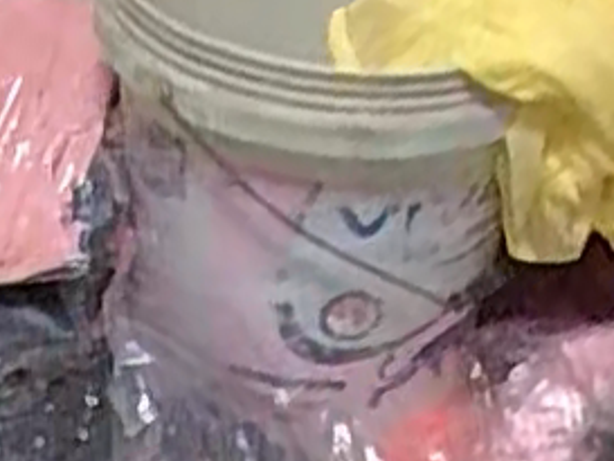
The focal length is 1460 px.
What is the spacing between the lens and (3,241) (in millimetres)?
980

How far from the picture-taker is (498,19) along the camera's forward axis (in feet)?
2.939

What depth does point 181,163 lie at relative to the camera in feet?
2.959

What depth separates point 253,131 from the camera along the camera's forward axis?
34.82 inches

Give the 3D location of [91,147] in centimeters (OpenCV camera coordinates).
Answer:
(-14.7, -5.7, 99.0)

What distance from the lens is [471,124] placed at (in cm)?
86.9

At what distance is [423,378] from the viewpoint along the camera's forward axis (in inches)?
40.20

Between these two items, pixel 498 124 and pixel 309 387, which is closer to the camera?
pixel 498 124

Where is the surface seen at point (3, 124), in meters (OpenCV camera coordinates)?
(-0.217, -0.076, 1.038)

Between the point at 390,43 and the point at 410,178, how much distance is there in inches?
3.75

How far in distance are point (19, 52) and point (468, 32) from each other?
33.5 cm

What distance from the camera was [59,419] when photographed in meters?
0.915

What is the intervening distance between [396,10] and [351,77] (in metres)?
0.101

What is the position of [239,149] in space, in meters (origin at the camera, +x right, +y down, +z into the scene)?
(-0.041, -0.049, 0.891)

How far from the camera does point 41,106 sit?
1.027 meters

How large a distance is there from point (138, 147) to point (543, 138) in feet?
0.797

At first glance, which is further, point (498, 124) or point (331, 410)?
point (331, 410)

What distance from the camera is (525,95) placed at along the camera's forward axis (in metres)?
0.857

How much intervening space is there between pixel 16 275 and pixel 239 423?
19.1 centimetres

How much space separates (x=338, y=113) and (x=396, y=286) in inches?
5.13
